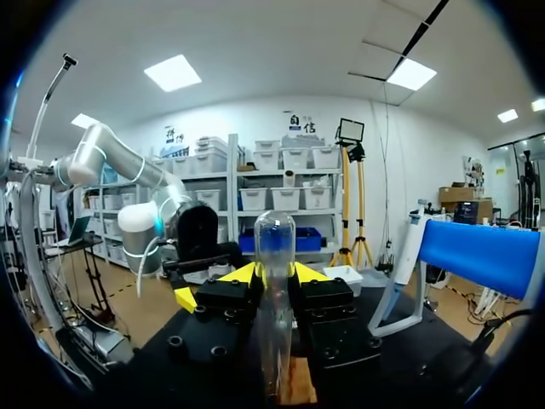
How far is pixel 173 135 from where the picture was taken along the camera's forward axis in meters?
2.45

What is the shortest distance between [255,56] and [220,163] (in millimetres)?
1328

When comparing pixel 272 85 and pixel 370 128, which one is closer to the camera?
pixel 272 85

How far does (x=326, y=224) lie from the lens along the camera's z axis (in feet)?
7.52

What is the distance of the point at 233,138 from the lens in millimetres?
1831

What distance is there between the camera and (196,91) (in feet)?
6.69

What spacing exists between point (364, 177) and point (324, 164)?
863 millimetres

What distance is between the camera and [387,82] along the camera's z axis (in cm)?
173.3

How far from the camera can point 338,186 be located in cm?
209.2

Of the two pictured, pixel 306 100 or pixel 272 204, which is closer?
pixel 272 204

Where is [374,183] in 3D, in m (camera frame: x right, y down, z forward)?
(1.386, -0.213, 2.263)

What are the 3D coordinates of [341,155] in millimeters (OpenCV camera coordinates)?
(672, -441, 1713)

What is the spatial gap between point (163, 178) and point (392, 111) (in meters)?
3.23

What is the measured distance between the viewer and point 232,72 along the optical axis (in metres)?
1.75

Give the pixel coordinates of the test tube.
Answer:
(274, 256)

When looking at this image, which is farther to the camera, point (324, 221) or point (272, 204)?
point (324, 221)

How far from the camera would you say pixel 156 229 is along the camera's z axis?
0.32m

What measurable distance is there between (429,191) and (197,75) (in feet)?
12.69
